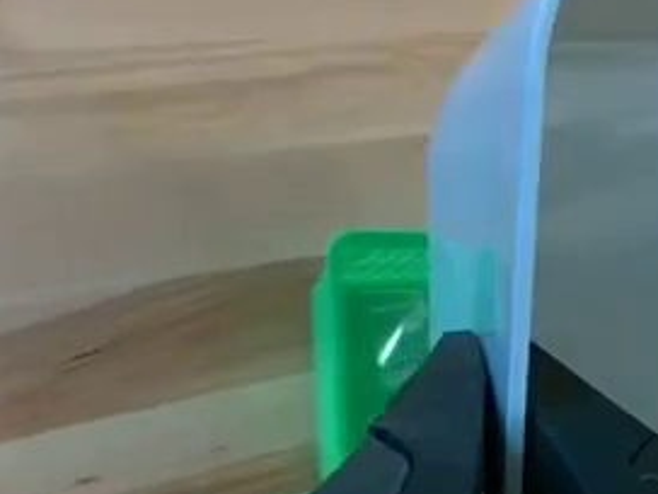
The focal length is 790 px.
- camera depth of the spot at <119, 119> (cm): 30.0
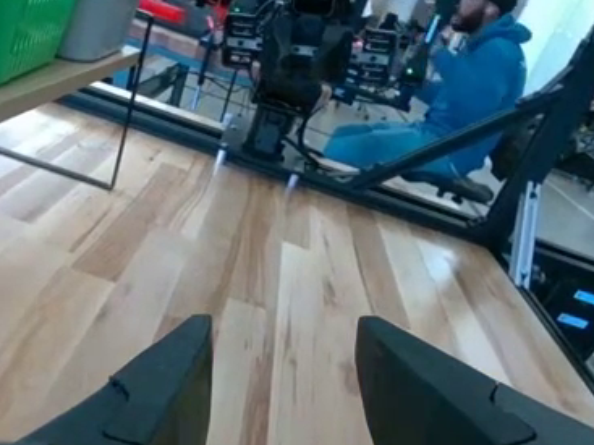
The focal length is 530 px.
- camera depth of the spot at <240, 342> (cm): 39.4
